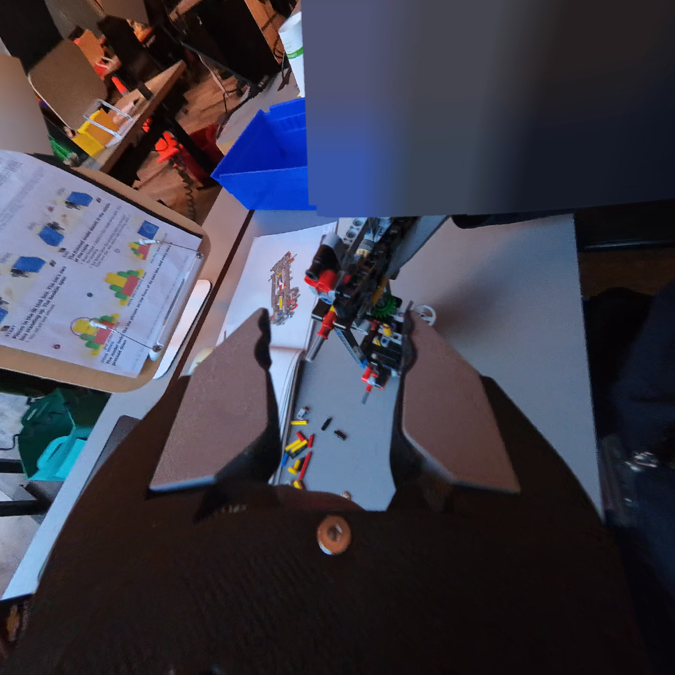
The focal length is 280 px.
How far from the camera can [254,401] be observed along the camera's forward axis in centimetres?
8.1

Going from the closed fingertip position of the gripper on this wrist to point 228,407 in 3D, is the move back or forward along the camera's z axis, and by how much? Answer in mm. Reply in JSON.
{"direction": "back", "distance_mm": 73}

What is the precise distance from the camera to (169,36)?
142.66 inches

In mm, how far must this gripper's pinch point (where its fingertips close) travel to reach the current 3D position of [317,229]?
425

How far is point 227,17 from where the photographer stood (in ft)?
8.03

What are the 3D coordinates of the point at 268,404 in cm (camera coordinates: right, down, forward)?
(-2.0, 1.9, 8.0)

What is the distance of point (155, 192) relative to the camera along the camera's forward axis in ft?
9.45

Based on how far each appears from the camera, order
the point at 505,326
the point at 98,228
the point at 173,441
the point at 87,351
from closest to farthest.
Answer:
the point at 173,441, the point at 505,326, the point at 87,351, the point at 98,228

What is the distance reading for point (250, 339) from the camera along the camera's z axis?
0.11 m

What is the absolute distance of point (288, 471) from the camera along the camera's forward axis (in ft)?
1.15

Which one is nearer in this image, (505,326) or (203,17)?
(505,326)

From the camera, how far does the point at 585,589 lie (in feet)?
0.15

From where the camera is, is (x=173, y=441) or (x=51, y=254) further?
(x=51, y=254)

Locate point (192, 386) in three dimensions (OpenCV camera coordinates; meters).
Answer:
(-0.044, 0.015, 0.086)

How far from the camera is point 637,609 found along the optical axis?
0.24 metres

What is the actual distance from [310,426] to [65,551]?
1.064ft

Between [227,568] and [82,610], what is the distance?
0.075 ft

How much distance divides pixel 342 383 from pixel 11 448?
110.91 inches

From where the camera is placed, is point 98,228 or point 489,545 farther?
point 98,228

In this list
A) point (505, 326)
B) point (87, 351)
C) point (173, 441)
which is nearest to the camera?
point (173, 441)

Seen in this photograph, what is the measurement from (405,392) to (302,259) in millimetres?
461

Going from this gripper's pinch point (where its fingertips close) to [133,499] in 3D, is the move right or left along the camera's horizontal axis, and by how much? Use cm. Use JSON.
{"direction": "left", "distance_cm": 4.2}

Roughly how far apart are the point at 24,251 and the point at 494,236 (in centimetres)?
64.7

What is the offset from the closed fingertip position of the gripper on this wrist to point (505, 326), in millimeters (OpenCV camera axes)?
(191, 3, 168)

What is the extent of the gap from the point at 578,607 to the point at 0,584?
2486mm

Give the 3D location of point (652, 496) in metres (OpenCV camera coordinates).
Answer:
(0.247, 0.125, 0.222)

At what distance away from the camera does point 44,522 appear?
48.6cm
